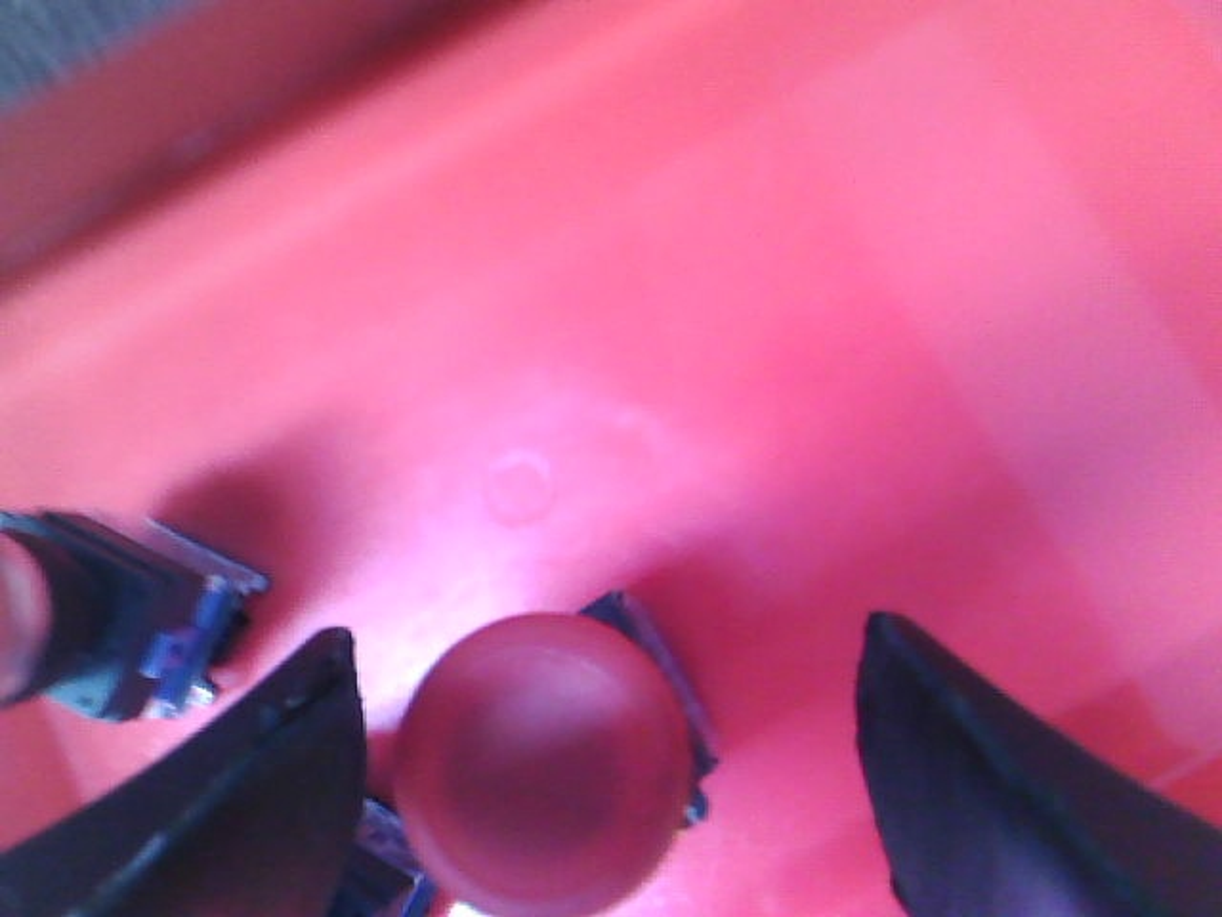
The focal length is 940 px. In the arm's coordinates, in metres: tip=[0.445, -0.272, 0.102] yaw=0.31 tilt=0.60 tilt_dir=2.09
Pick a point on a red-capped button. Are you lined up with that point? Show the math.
Red-capped button: pixel (543, 759)
Spot straight below the gripper: (629, 694)
Error right in the image ~ -0.011 m
Error up in the image ~ -0.007 m
Image right, in the arm's axes = (cos(yaw), sin(yaw)) = (cos(0.31), sin(0.31)) = (0.952, 0.305)
Image up, in the arm's axes = (-sin(yaw), cos(yaw)) = (-0.305, 0.952)
Move = error right * image right + error up * image up = -0.011 * (0.952, 0.305) + (-0.007) * (-0.305, 0.952) = (-0.008, -0.010) m
New position = tip + move = (0.445, -0.272) + (-0.008, -0.010) = (0.437, -0.282) m
Length of the move = sqrt((-0.008)**2 + (-0.010)**2) = 0.013 m
Lined up (within 0.02 m)? 0.013 < 0.02, so yes
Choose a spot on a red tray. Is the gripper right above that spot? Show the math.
Red tray: pixel (802, 289)
Spot straight below the gripper: (629, 694)
Error right in the image ~ 0.028 m
Error up in the image ~ 0.079 m
Image right, in the arm's axes = (cos(yaw), sin(yaw)) = (cos(0.31), sin(0.31)) = (0.952, 0.305)
Image up, in the arm's axes = (-sin(yaw), cos(yaw)) = (-0.305, 0.952)
Move = error right * image right + error up * image up = 0.028 * (0.952, 0.305) + 0.079 * (-0.305, 0.952) = (0.003, 0.084) m
New position = tip + move = (0.445, -0.272) + (0.003, 0.084) = (0.448, -0.188) m
Length of the move = sqrt(0.003**2 + 0.084**2) = 0.084 m
Lined up (within 0.02 m)? 0.084 >= 0.02, so no
